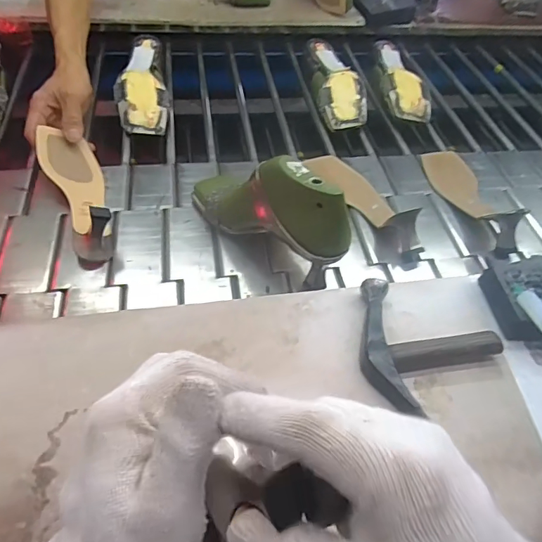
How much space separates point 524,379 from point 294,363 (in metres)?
0.213

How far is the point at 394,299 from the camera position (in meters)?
0.468

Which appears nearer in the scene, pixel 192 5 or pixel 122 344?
pixel 122 344

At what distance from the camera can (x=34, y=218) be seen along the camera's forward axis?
22.96 inches

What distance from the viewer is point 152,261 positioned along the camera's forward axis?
0.550m

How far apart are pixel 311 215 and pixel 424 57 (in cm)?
75.4

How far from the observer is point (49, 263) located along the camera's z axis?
537 mm

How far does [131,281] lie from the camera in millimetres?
529

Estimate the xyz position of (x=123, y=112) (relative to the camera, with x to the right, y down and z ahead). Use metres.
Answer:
(-0.229, -0.247, 0.704)

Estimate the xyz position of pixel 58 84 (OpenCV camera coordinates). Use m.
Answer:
(-0.294, -0.259, 0.628)

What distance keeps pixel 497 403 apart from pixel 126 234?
17.86 inches

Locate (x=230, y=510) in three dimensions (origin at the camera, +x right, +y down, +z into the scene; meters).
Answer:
(-0.020, 0.120, 0.229)

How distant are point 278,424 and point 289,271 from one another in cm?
36.6

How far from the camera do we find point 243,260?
0.566m

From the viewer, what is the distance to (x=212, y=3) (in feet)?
3.129

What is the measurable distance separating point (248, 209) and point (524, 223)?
1.335 ft

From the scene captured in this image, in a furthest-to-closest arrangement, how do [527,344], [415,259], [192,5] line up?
[192,5] → [415,259] → [527,344]

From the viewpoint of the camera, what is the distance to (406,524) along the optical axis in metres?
0.176

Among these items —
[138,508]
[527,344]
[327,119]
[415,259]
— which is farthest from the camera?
[327,119]

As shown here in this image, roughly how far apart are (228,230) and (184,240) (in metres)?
0.057

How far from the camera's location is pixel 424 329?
0.449 meters

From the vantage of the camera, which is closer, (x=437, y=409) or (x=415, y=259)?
(x=437, y=409)

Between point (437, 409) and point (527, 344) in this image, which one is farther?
point (527, 344)
